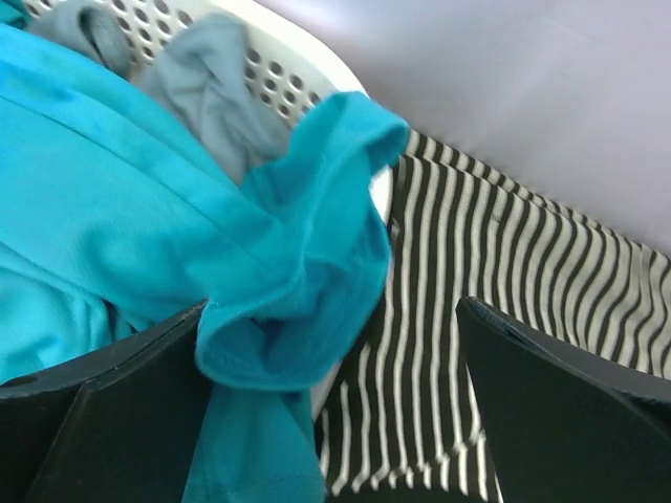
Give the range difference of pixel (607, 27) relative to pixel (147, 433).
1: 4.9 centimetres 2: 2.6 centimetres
1
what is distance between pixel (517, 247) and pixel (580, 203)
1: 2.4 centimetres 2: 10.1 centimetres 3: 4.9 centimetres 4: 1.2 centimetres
3
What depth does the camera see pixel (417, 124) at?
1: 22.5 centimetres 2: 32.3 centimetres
1
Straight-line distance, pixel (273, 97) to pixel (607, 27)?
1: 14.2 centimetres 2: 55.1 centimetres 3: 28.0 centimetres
1
